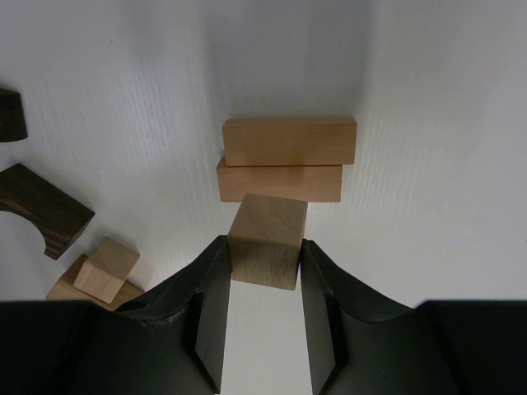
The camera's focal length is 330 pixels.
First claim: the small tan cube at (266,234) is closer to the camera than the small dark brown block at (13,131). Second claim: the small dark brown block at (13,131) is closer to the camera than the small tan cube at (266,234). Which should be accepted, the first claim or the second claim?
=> the first claim
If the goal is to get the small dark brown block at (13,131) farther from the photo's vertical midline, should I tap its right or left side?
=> right
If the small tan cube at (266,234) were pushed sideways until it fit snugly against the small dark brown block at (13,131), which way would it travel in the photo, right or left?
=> left
